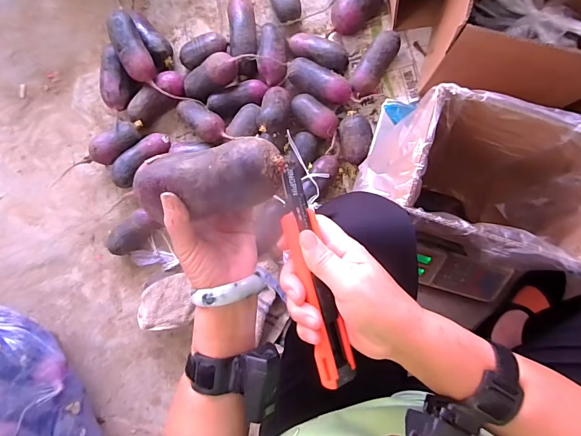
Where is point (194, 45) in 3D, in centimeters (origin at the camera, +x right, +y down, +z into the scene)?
(-19.0, -34.4, 75.3)

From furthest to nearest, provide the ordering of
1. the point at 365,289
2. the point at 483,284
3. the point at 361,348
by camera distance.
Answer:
the point at 483,284, the point at 361,348, the point at 365,289

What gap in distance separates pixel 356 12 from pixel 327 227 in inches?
23.62

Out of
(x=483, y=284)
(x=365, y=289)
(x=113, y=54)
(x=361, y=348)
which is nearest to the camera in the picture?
(x=365, y=289)

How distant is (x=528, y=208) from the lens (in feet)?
1.76

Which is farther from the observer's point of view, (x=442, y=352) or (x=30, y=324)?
(x=30, y=324)

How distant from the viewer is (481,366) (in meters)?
0.25

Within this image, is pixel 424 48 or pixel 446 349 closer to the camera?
pixel 446 349

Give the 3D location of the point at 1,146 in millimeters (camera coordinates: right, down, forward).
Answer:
(-657, -160, 864)

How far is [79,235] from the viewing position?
0.82m

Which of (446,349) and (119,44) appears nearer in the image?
(446,349)

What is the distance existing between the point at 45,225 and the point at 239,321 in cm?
70.3

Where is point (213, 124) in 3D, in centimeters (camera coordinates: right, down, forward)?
(-15.0, -18.2, 72.6)

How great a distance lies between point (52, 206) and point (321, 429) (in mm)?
795

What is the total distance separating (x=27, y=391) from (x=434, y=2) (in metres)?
1.08

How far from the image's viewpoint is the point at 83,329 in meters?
0.82

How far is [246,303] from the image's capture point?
0.34 meters

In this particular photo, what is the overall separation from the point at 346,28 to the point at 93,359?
0.89m

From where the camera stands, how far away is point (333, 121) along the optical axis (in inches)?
28.00

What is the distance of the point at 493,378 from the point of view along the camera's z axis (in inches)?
9.88

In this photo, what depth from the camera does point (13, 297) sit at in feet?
2.79

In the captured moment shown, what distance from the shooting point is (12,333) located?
2.361 ft

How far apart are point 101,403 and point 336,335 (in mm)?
758
